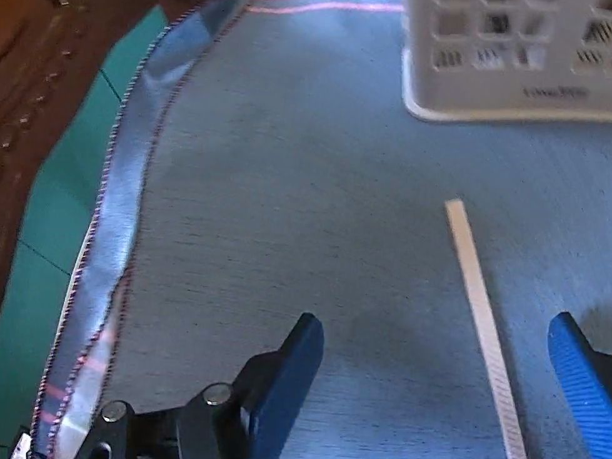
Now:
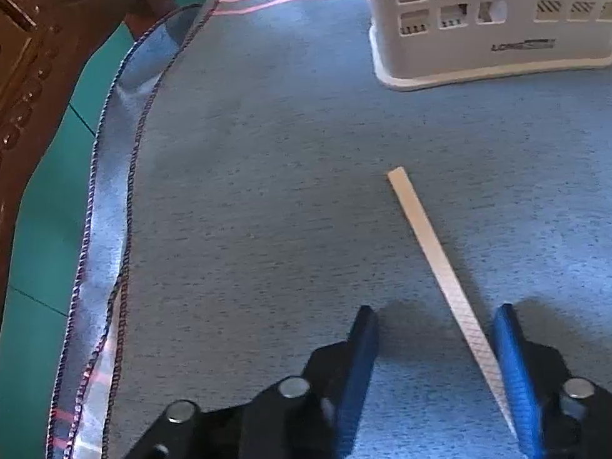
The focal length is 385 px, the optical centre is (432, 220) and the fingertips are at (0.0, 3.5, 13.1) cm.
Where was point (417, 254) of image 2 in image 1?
[418, 297]
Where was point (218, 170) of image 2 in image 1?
[235, 179]
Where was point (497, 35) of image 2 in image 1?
[532, 80]
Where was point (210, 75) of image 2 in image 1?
[238, 76]
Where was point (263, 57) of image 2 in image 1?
[294, 64]
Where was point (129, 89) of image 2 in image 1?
[155, 74]
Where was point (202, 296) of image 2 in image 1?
[205, 304]
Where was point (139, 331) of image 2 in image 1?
[137, 327]
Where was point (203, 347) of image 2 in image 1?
[199, 353]
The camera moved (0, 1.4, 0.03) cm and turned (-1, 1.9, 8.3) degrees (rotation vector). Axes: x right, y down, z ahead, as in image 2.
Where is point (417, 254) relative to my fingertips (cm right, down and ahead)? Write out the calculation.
In image 1: (418, 297)
Lens distortion: small
With the camera's turn undone = (418, 297) rotated by (1, -1.9, -8.3) degrees = (416, 292)
Disparity in y = 292 - 254 = 38 px
Pixels from centre = 292 - 220 = 72 px
Depth = (focal length * move down - pixels from centre * move ahead) / disparity = (385 * 1.4 - 72 * 0.03) / 38 = (539 - 2.16) / 38 = 536.84 / 38 = 14.1 cm
Right of the camera = (x - centre x) * depth / focal length = (417 - 432) * 14.1 / 385 = -0.5 cm
Down from the camera = (y - centre y) * depth / focal length = (254 - 220) * 14.1 / 385 = 1.2 cm
From the fingertips = (right, down, depth) - fingertips = (-0.5, 1.2, 14.1) - (0.0, 3.5, 13.1) = (-0.5, -2.3, 1.0) cm
Would closing now pinch that exact spot? no
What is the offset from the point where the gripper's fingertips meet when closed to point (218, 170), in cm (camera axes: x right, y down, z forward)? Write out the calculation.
In image 1: (235, 179)
Lens distortion: too large to triangulate
Estimated depth: about 15.0 cm
Right of the camera: about -9.5 cm
Down from the camera: about -2.2 cm
From the fingertips = (right, down, depth) - fingertips = (-9.5, -2.2, 15.0) - (0.0, 3.5, 13.1) = (-9.5, -5.7, 1.9) cm
Would closing now pinch that exact spot? no
